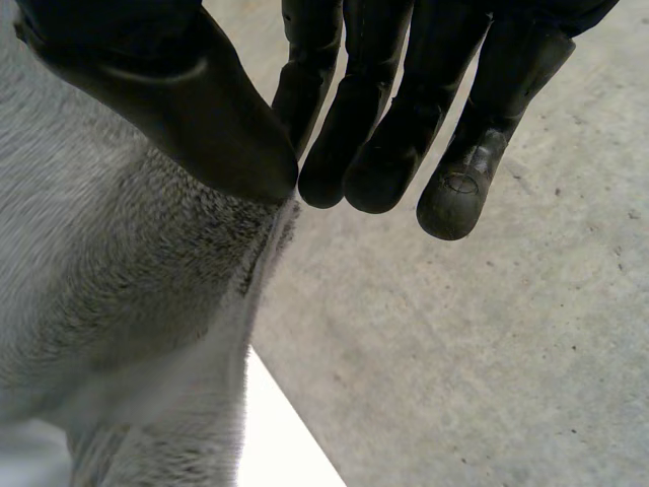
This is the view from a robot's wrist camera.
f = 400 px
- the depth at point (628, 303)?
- about 23.7in
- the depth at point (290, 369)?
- about 30.0in
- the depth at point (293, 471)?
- about 25.9in
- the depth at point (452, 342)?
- about 26.6in
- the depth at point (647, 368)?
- about 23.4in
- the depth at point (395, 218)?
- about 27.5in
